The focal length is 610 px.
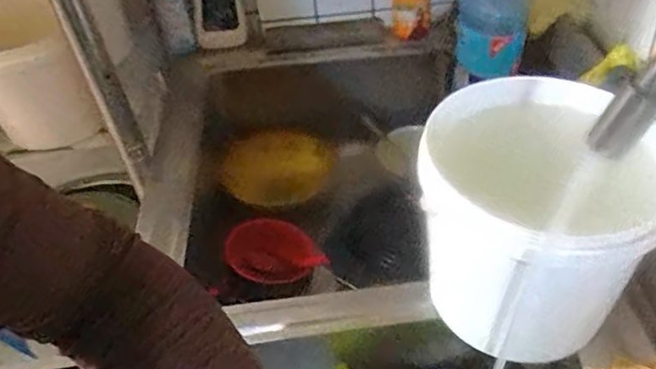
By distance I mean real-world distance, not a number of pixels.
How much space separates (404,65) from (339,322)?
58.7cm

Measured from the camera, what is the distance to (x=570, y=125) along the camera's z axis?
0.60 meters

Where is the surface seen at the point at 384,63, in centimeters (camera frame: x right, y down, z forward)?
(10.5, -22.0, 110.8)

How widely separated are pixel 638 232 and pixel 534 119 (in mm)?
194

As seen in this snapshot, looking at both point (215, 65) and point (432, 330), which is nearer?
point (432, 330)

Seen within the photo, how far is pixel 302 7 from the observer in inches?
43.01

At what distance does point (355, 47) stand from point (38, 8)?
0.51 metres

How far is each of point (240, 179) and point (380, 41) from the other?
1.142 ft

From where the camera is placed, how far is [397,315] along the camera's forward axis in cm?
64.1

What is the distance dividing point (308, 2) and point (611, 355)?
771 millimetres

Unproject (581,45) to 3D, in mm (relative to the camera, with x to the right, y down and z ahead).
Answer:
(344, -190, 797)

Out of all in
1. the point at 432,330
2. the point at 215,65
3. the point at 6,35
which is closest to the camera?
the point at 432,330

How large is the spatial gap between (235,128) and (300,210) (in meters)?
0.18

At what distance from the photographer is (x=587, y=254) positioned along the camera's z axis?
44.6 centimetres

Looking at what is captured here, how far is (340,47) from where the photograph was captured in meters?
1.11

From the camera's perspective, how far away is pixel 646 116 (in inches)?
11.91

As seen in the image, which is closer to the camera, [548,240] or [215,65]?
[548,240]

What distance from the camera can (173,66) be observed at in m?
1.09

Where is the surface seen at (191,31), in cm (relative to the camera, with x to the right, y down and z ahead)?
(-23.1, -26.2, 107.7)

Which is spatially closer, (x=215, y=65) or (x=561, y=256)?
(x=561, y=256)

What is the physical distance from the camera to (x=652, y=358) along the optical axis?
576 millimetres

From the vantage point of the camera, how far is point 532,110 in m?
0.62

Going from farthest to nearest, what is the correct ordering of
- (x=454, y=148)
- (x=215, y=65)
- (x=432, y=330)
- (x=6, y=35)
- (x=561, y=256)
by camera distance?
(x=215, y=65) → (x=6, y=35) → (x=432, y=330) → (x=454, y=148) → (x=561, y=256)
